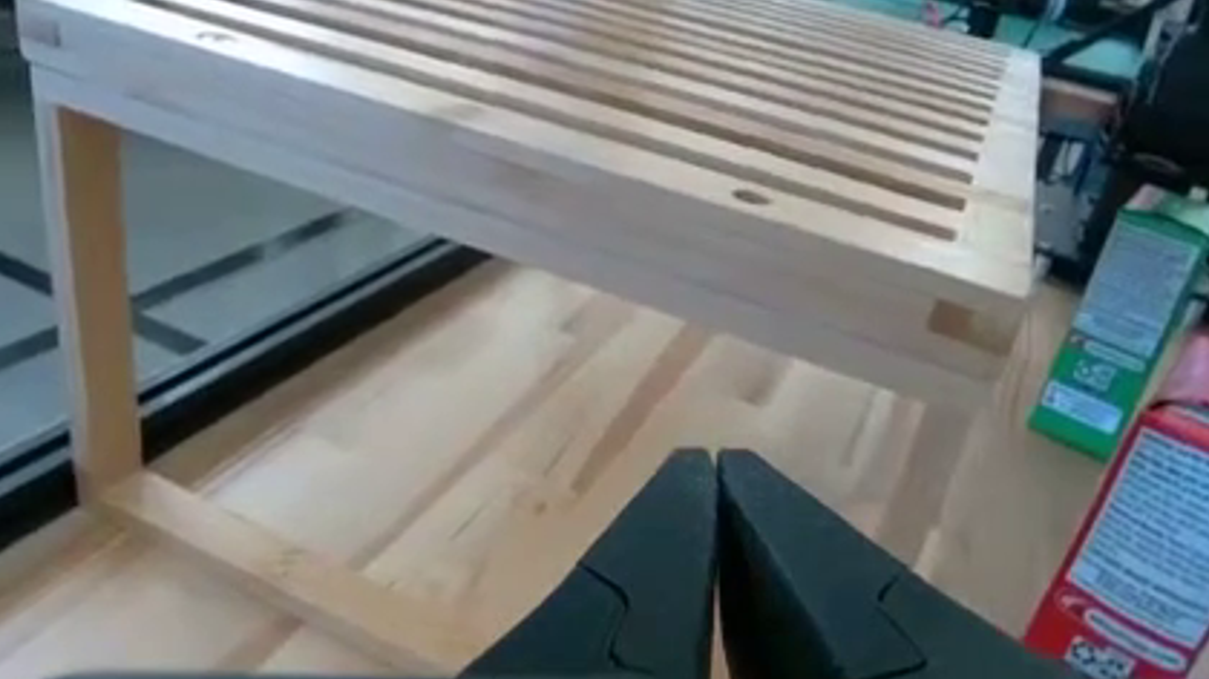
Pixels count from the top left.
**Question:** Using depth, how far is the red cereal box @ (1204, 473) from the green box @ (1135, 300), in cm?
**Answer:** 20.9 cm

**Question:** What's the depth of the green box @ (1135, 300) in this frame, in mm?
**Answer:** 427 mm

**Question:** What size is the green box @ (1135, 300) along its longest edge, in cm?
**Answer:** 12.9 cm

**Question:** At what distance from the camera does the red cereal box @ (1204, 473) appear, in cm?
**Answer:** 24.1 cm

